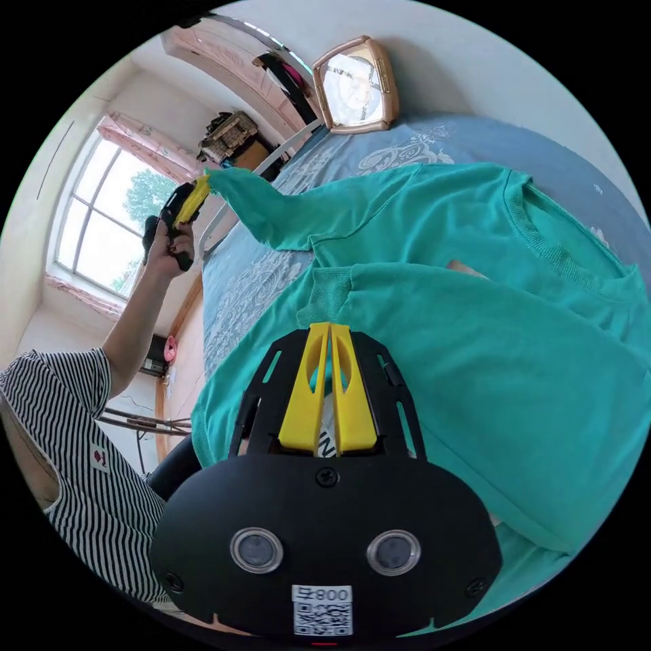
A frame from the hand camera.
> Work out how far point (498,325) is from point (402,266). [centimeters] Answer in JSON.
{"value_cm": 11.2}
> Work out how far point (386,211) is from point (373,178). [centimeters] Answer in JSON.
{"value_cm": 13.0}
> Work out how far point (325,445) is from point (472,344). [centimeters] Answer in JSON.
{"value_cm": 17.1}
> point (498,325) vs point (386,211), which is further away
Answer in JSON.
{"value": "point (386,211)"}
> How far off is point (494,329) from whoever took this picture? [centimeters] Answer in JSON.
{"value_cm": 12.7}
> Find the distance between point (373,178) and the camera. [centimeters] Answer in JSON.
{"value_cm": 28.6}
> Find which of point (472,344) and point (325,445) lies farther from the camera. Answer in JSON.
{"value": "point (325,445)"}
> Find the distance between point (402,266) and the camera. [centimeters] Answer in JSON.
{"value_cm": 18.5}
